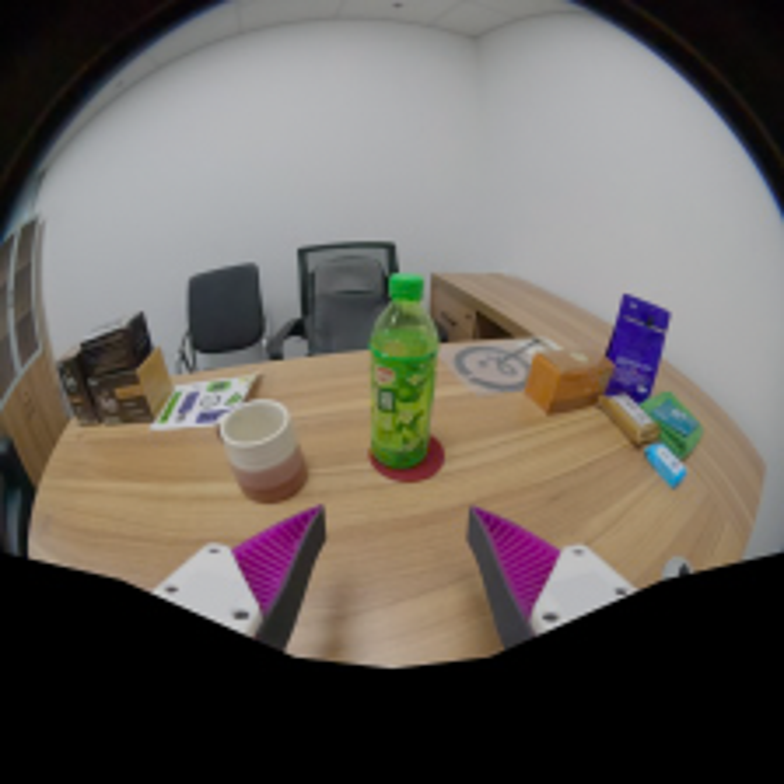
teleop here, will the green bottle at <404, 341> fit between the pads at 7 cm open? Write 1 for yes and 0 for no.
=> 1
How distant is the green bottle at <404, 341> from the booklet at <201, 404>, in centimetres? Roughly is fine. Just the number.
=> 37
